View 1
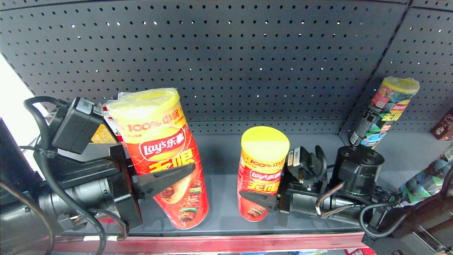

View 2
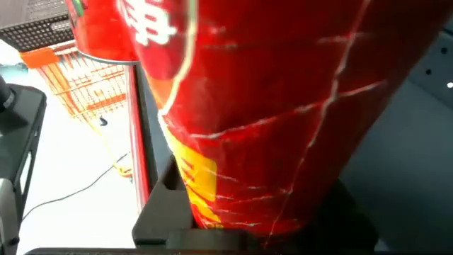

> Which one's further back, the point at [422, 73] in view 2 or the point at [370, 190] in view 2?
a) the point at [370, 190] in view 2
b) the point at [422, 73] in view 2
b
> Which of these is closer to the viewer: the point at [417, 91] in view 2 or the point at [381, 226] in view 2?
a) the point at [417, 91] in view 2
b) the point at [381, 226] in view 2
b
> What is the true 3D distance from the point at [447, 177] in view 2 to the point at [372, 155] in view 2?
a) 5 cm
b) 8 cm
a
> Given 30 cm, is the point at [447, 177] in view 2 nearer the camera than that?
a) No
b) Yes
b
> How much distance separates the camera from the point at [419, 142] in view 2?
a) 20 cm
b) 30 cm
a
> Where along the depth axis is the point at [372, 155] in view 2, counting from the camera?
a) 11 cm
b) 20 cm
b
